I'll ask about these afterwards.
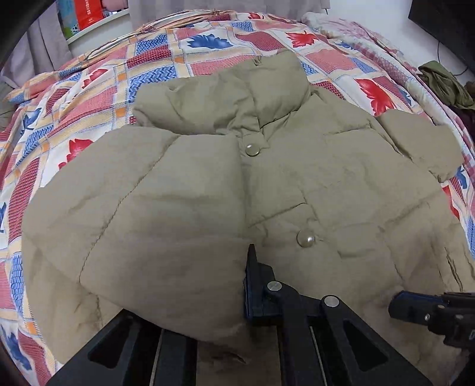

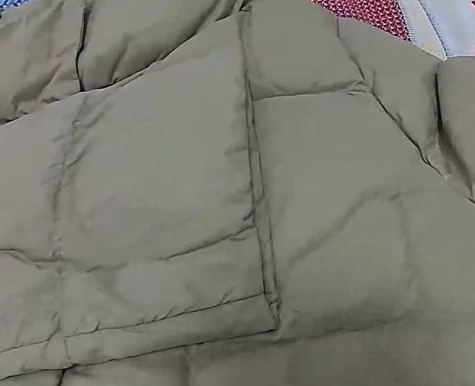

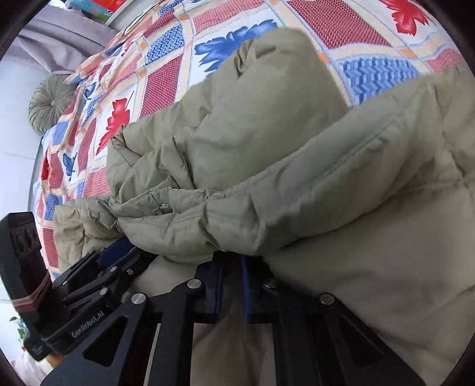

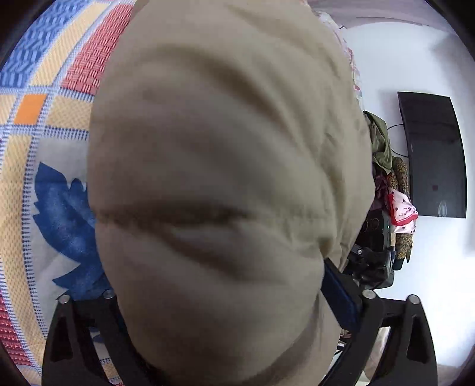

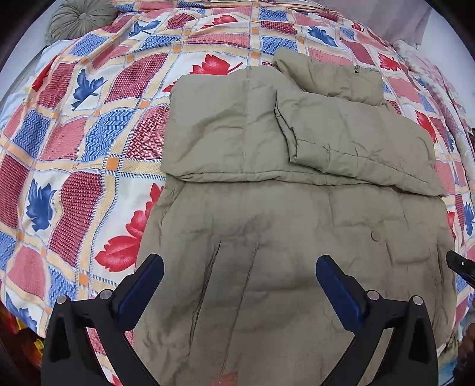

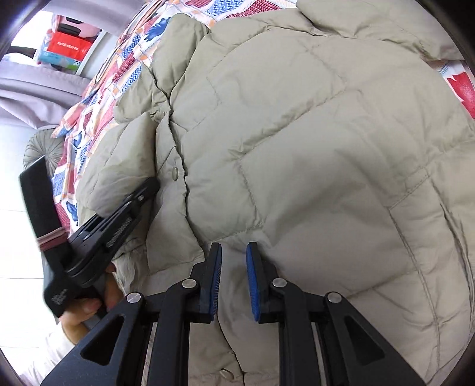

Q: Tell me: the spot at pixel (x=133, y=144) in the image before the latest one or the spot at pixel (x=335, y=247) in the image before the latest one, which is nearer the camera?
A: Of the spot at pixel (x=133, y=144) in the image before the latest one and the spot at pixel (x=335, y=247) in the image before the latest one, the lower depth value goes to the spot at pixel (x=335, y=247) in the image before the latest one.
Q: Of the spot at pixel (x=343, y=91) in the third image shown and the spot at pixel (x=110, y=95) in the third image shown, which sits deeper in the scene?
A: In terms of distance to the camera, between the spot at pixel (x=343, y=91) in the third image shown and the spot at pixel (x=110, y=95) in the third image shown the larger belongs to the spot at pixel (x=110, y=95) in the third image shown.
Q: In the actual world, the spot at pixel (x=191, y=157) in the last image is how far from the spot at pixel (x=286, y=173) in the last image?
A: From the spot at pixel (x=191, y=157) in the last image to the spot at pixel (x=286, y=173) in the last image it is 8.9 cm.
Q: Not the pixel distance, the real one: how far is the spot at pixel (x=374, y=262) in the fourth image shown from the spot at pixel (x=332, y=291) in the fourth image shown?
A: The spot at pixel (x=374, y=262) in the fourth image shown and the spot at pixel (x=332, y=291) in the fourth image shown sit about 12.0 cm from each other.
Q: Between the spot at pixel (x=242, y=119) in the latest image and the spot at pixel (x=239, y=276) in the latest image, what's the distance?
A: Straight-line distance, the spot at pixel (x=242, y=119) in the latest image to the spot at pixel (x=239, y=276) in the latest image: 11.5 cm.
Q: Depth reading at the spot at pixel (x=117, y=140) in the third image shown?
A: From where the picture was taken, the spot at pixel (x=117, y=140) in the third image shown is about 17.6 cm away.
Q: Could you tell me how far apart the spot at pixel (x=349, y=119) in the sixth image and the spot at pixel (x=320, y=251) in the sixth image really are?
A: Measured point to point, the spot at pixel (x=349, y=119) in the sixth image and the spot at pixel (x=320, y=251) in the sixth image are 7.9 cm apart.
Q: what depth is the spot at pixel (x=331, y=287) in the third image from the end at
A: The camera's distance to the spot at pixel (x=331, y=287) in the third image from the end comes out to 8.6 cm.
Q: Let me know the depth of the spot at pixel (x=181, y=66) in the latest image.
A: By my estimate, the spot at pixel (x=181, y=66) in the latest image is 17.9 cm from the camera.
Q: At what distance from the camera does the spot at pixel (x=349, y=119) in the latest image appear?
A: The spot at pixel (x=349, y=119) in the latest image lies at roughly 8.3 cm from the camera.
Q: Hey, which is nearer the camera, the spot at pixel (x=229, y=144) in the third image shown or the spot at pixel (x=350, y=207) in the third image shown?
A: For the spot at pixel (x=229, y=144) in the third image shown versus the spot at pixel (x=350, y=207) in the third image shown, closer to the camera is the spot at pixel (x=350, y=207) in the third image shown.
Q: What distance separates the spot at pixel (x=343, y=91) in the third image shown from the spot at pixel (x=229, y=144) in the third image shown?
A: The vector from the spot at pixel (x=343, y=91) in the third image shown to the spot at pixel (x=229, y=144) in the third image shown has a length of 10.6 cm.
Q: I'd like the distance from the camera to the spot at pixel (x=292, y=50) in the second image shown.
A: The distance between the lens and the spot at pixel (x=292, y=50) in the second image shown is 21.9 cm.
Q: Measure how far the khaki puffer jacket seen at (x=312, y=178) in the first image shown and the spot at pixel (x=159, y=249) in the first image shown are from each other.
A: Straight-line distance, the khaki puffer jacket seen at (x=312, y=178) in the first image shown to the spot at pixel (x=159, y=249) in the first image shown: 14.7 cm.
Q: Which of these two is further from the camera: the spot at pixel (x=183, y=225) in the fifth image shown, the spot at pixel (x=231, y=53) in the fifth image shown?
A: Between the spot at pixel (x=183, y=225) in the fifth image shown and the spot at pixel (x=231, y=53) in the fifth image shown, the greater distance from the camera belongs to the spot at pixel (x=231, y=53) in the fifth image shown.
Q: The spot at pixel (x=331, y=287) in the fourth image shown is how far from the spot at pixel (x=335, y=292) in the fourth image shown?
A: Measured point to point, the spot at pixel (x=335, y=292) in the fourth image shown and the spot at pixel (x=331, y=287) in the fourth image shown are 0.5 cm apart.
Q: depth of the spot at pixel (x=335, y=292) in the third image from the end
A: From where the picture was taken, the spot at pixel (x=335, y=292) in the third image from the end is about 8.1 cm away.
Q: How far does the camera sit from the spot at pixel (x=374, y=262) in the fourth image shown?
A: The depth at the spot at pixel (x=374, y=262) in the fourth image shown is 15.2 cm.
